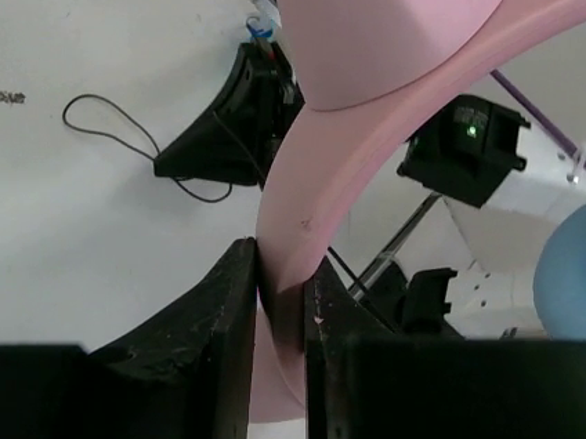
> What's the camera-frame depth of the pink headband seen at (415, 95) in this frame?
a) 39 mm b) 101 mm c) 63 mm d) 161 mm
b)
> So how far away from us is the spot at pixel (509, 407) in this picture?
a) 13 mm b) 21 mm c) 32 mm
c)
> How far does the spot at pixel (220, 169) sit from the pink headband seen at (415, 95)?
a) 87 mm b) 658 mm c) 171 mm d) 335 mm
d)
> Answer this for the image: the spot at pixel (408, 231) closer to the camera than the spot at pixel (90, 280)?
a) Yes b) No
b)
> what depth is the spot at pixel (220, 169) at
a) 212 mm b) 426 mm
b)
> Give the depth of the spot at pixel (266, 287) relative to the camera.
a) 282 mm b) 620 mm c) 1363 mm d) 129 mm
d)
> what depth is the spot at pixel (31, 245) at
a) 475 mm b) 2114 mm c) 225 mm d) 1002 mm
a)
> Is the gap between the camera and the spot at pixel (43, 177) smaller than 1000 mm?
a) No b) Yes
b)
